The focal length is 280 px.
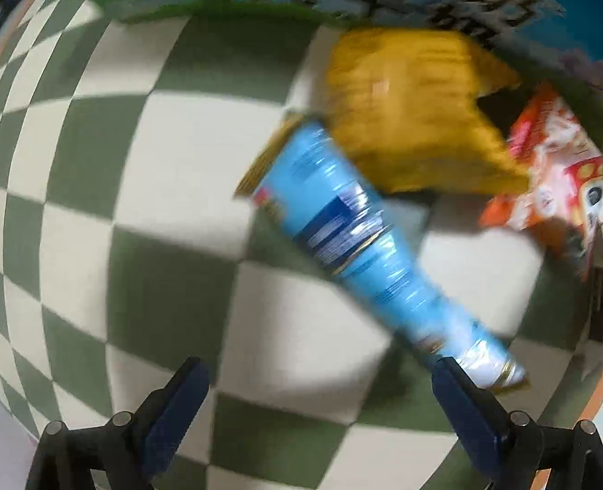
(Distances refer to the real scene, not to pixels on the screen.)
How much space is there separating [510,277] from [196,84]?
15.3 centimetres

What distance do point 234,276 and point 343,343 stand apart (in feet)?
0.163

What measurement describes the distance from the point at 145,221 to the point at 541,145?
0.172 metres

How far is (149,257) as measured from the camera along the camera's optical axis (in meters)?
0.101

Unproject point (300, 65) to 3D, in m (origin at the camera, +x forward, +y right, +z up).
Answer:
(0.093, -0.001, 0.070)

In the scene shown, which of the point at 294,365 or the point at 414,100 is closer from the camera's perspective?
the point at 414,100

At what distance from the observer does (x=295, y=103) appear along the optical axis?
95 mm

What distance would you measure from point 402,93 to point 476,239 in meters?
0.066

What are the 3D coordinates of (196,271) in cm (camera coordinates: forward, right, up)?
(10.2, -4.0, -0.9)

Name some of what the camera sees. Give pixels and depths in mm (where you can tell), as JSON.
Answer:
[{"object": "light blue snack packet", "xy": [354, 241]}, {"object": "orange panda packet", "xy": [551, 168]}, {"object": "yellow packet", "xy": [409, 109], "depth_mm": 65}]

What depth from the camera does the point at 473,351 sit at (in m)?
0.095

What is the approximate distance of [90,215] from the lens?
9.9 cm

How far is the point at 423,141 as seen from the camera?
0.213 feet

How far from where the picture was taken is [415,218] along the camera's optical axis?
9.7 centimetres

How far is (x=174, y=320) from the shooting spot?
10.5cm

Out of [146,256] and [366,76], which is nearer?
[366,76]

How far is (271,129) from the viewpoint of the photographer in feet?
0.314
